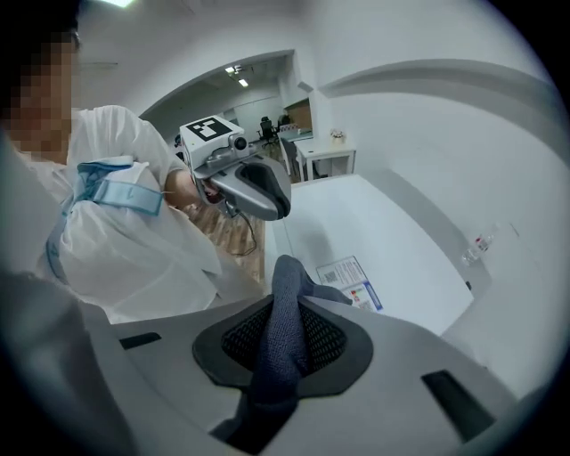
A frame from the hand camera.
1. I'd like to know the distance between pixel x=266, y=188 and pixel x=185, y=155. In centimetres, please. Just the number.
14
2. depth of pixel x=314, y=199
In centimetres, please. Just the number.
34
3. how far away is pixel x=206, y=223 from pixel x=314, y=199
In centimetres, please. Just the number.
250
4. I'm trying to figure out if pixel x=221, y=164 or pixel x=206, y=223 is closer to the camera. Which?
pixel x=221, y=164
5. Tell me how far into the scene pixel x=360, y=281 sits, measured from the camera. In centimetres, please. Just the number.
18
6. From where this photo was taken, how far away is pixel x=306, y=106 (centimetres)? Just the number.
248
